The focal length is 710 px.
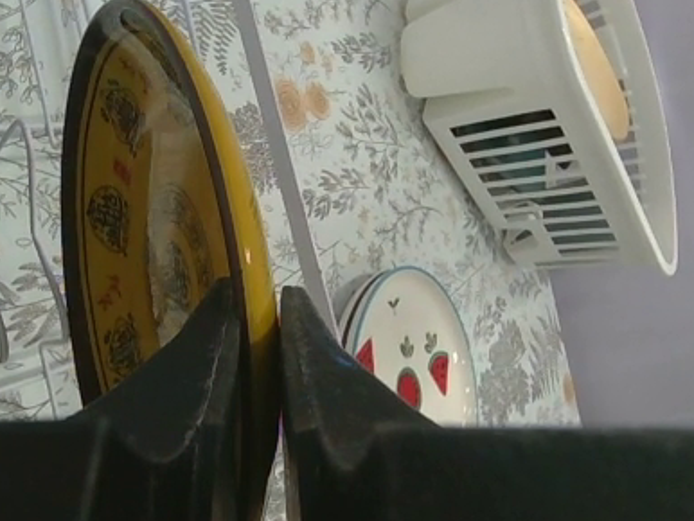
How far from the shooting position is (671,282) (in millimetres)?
931

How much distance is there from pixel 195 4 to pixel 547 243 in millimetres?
482

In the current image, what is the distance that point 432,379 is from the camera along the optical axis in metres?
0.60

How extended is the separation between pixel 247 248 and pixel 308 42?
0.45 meters

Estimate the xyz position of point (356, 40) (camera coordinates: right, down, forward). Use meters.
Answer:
(0.008, -0.191, 0.605)

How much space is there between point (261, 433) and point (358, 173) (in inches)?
18.62

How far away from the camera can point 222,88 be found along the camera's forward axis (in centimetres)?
44.6

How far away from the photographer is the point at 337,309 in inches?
20.76

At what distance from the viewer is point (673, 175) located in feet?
2.85

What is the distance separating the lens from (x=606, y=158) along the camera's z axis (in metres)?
0.63

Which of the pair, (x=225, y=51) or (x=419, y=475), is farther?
(x=225, y=51)

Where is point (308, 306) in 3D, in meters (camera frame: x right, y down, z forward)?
(-0.007, 0.008, 0.125)

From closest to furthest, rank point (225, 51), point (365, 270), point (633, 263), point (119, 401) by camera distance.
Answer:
point (119, 401)
point (225, 51)
point (365, 270)
point (633, 263)

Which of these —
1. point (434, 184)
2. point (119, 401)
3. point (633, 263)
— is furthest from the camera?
point (633, 263)

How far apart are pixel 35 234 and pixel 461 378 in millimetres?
416

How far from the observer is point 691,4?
0.86 meters

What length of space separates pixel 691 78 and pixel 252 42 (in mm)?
733

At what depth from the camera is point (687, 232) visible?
91.1cm

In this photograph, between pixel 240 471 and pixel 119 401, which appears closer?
pixel 119 401

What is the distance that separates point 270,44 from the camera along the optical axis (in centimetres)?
49.8

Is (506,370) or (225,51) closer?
(225,51)

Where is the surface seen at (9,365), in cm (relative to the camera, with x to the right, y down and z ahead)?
(-14.9, 4.7, 30.1)

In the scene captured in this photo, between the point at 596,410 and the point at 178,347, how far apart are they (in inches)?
38.91
